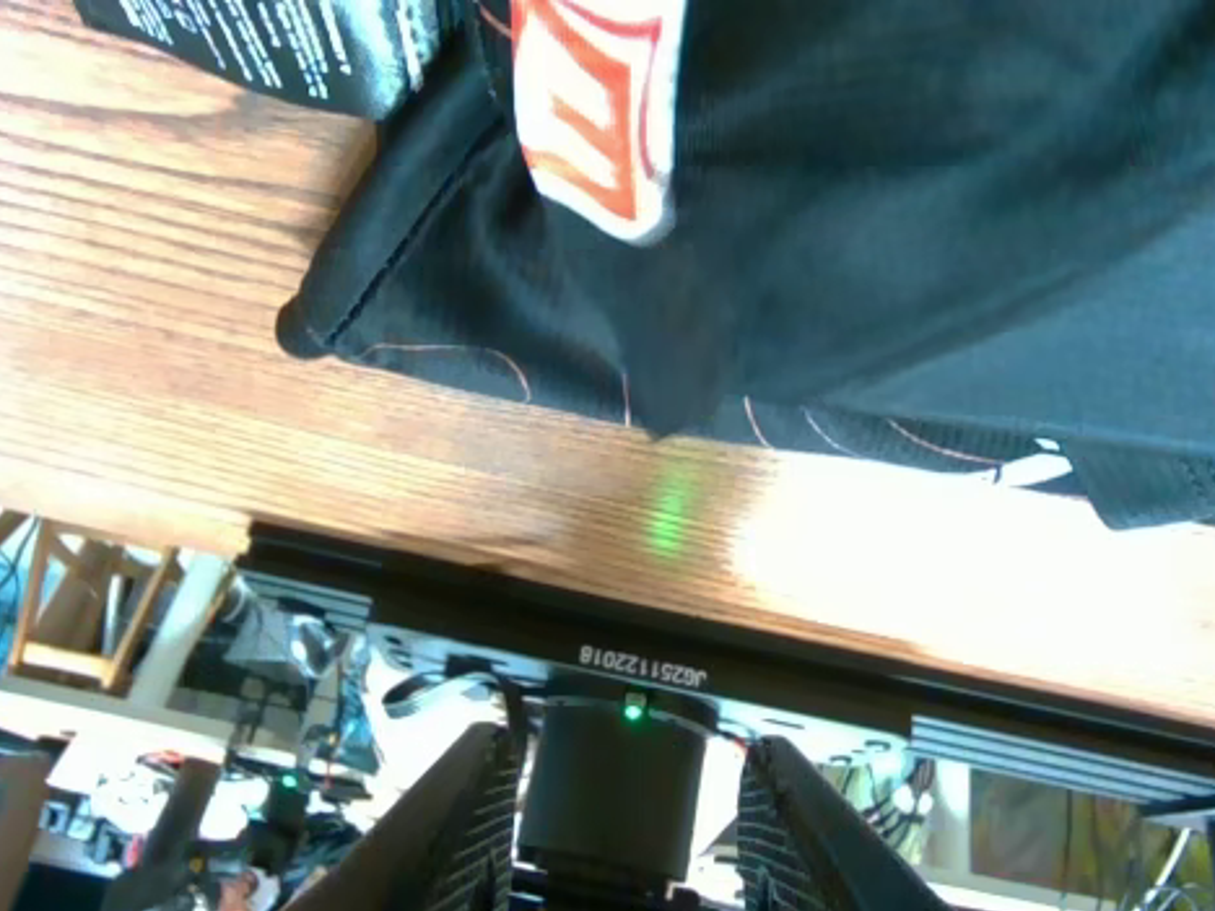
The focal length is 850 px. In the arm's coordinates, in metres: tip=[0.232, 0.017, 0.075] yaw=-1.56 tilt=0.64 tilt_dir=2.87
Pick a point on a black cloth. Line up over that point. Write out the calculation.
Black cloth: pixel (1008, 182)
Where the gripper would land: (735, 228)
Gap right in the image ≈ 0.035 m
Gap up in the image ≈ 0.020 m
Image right, in the arm's axes = (cos(yaw), sin(yaw)) = (cos(-1.56), sin(-1.56)) = (0.011, -1.000)
Image up, in the arm's axes = (-sin(yaw), cos(yaw)) = (1.000, 0.011)
Move = gap right × image right + gap up × image up = 0.035 × (0.011, -1.000) + 0.020 × (1.000, 0.011) = (0.020, -0.035) m
New position = tip + move = (0.232, 0.017) + (0.020, -0.035) = (0.252, -0.018) m
Length of the move = √(0.020² + (-0.035)²) = 0.040 m
Lined up already (within 0.02 m)? 0.040 ≥ 0.02, so no
